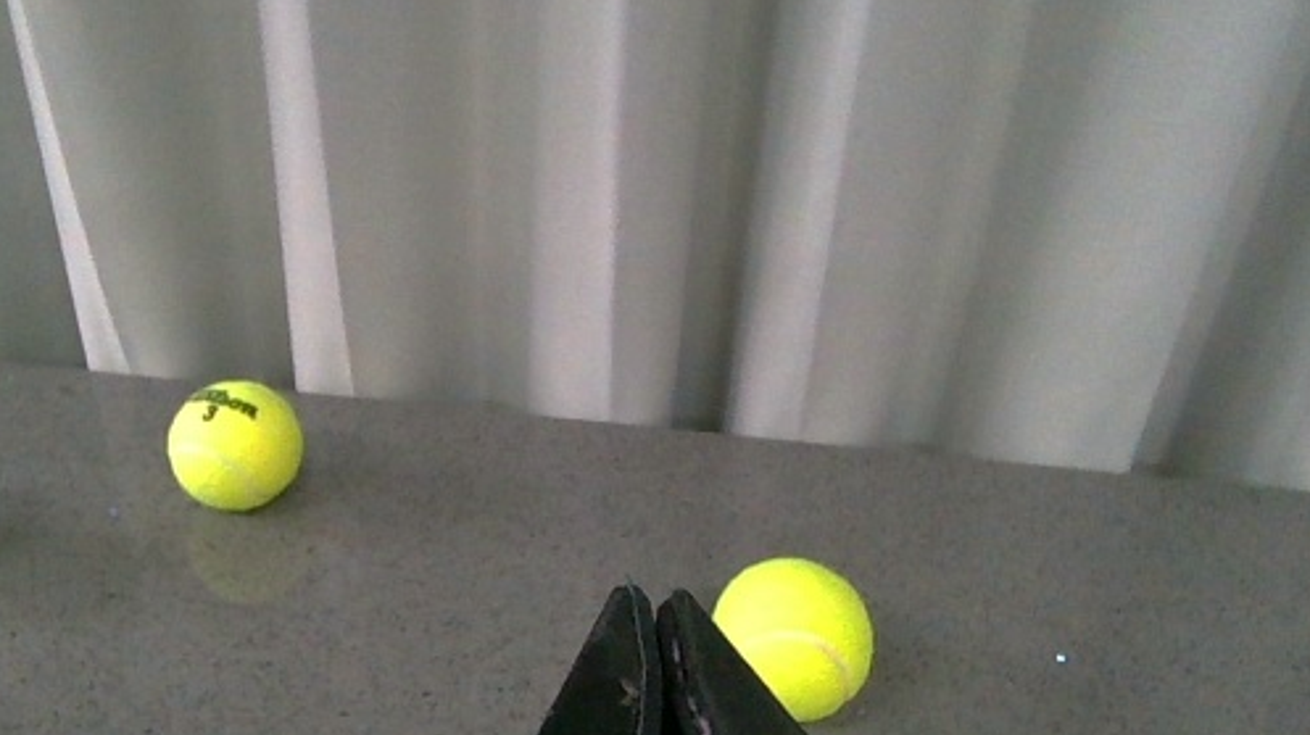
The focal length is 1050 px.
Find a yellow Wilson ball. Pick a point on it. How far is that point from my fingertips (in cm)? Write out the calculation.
Where the fingertips would meet: pixel (623, 617), depth: about 10.0 cm
Yellow Wilson ball: pixel (794, 617), depth: about 41.9 cm
Ahead = object depth - fingertip depth = 41.9 - 10.0 = 31.9 cm
Right of the fingertips: about 9.3 cm
Down from the fingertips: about 7.2 cm
Straight-line distance = sqrt(ahead^2 + right^2 + down^2) = sqrt(31.9^2 + 9.3^2 + 7.2^2) = 34.0 cm
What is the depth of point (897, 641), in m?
0.50
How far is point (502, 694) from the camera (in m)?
0.47
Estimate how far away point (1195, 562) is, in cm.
55.6
